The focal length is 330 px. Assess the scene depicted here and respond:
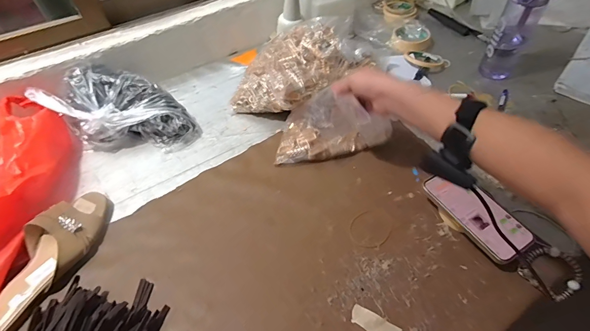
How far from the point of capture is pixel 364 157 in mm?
618

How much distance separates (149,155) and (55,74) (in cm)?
25.2

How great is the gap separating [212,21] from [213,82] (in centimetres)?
14.9

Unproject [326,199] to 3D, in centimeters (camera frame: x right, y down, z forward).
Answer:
(5.2, 5.7, 55.8)

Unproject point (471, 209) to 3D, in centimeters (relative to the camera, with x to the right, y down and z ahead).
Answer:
(26.2, 6.6, 49.6)

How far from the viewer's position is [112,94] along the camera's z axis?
65.6 centimetres

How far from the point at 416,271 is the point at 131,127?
56.6 cm

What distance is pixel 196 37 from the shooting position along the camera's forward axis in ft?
2.620

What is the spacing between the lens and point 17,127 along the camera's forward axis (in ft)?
1.915

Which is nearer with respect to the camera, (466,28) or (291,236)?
(291,236)

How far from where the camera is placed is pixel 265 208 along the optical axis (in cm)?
55.0

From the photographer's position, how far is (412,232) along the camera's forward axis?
0.518 m

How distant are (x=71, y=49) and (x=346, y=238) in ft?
2.171

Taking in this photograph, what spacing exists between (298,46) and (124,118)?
1.188 ft

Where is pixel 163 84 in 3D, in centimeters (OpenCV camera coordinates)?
(-30.6, -19.0, 78.0)

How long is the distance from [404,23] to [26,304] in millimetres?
961

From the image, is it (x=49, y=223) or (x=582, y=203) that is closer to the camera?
(x=582, y=203)

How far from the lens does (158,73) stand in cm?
79.0

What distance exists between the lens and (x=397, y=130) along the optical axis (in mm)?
615

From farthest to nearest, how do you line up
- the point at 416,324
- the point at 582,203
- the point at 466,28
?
the point at 466,28, the point at 416,324, the point at 582,203

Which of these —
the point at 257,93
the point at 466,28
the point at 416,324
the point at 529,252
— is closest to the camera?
the point at 416,324

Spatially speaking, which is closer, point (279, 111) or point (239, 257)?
point (239, 257)

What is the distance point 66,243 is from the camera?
494 millimetres
